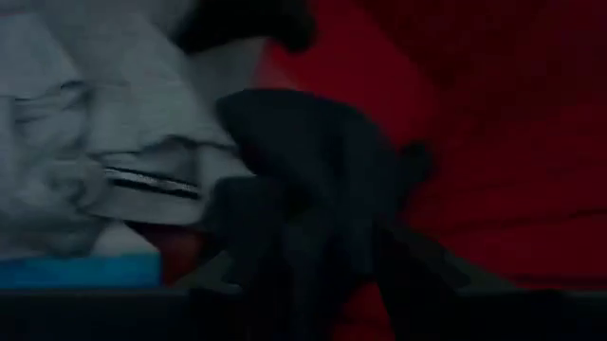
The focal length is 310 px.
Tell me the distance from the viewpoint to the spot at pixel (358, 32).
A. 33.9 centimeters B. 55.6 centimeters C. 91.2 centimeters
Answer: A. 33.9 centimeters
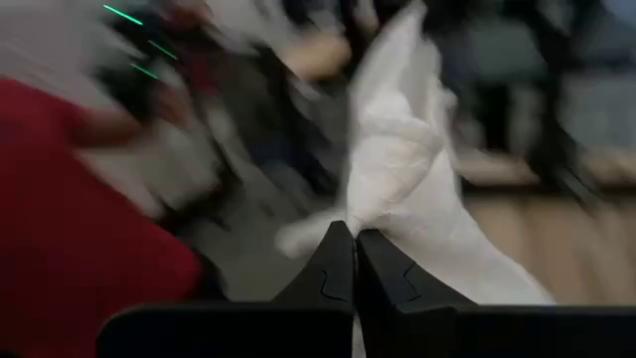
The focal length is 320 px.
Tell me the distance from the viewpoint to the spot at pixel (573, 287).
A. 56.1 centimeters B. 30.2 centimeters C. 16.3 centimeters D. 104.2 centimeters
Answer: A. 56.1 centimeters
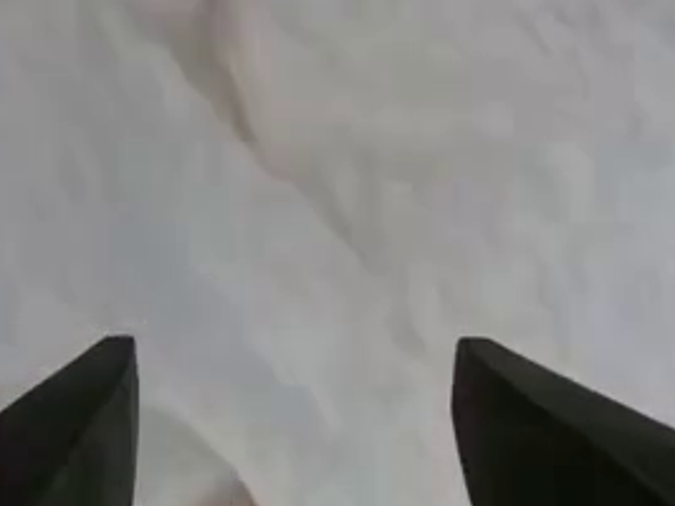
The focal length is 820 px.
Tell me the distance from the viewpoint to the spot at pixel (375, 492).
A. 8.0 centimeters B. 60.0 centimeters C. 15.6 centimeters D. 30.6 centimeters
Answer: D. 30.6 centimeters
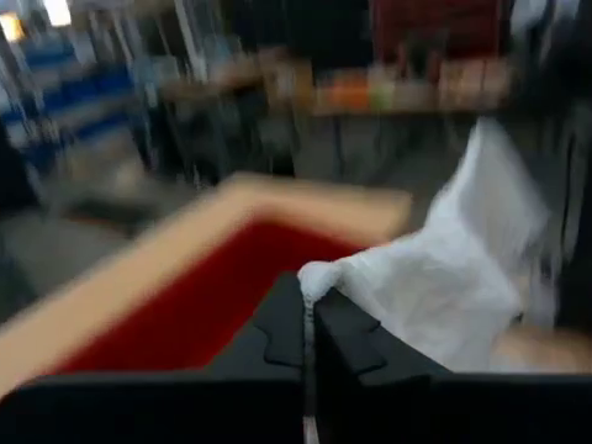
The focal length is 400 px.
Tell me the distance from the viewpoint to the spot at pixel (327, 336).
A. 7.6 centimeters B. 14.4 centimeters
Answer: A. 7.6 centimeters
